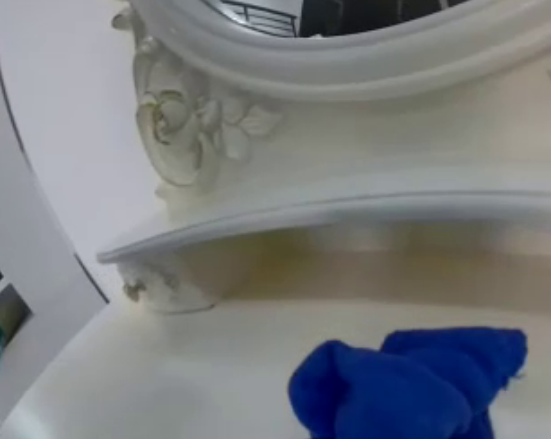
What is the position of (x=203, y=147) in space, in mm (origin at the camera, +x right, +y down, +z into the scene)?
(-82, -81, 336)

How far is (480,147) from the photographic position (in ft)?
0.548

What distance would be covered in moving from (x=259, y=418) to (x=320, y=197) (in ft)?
0.425

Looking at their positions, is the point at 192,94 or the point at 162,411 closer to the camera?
the point at 162,411

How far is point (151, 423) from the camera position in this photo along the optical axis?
0.552ft

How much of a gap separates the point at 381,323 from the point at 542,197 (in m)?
0.127

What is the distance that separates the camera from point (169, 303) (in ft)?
0.976

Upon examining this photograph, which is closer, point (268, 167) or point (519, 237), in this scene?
point (519, 237)

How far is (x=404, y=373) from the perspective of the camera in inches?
2.80

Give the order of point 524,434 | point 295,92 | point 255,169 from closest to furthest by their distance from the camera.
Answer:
point 524,434 < point 295,92 < point 255,169

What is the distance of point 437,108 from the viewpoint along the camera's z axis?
180 millimetres

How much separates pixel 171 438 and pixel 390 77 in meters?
0.286

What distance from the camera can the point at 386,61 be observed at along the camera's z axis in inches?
7.16

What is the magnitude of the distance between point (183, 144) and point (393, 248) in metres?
0.263

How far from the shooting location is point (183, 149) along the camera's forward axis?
0.350 metres

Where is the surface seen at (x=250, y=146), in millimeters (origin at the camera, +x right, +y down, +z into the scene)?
(-27, -75, 302)

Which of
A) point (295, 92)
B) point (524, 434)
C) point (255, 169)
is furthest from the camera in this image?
point (255, 169)

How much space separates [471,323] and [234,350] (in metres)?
0.177

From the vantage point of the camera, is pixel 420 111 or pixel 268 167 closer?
pixel 420 111

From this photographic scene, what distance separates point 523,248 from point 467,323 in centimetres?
10.0

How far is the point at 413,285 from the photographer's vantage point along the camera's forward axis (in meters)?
0.184

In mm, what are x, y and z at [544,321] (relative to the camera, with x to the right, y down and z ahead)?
(158, 52, 99)

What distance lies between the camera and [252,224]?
17.0cm
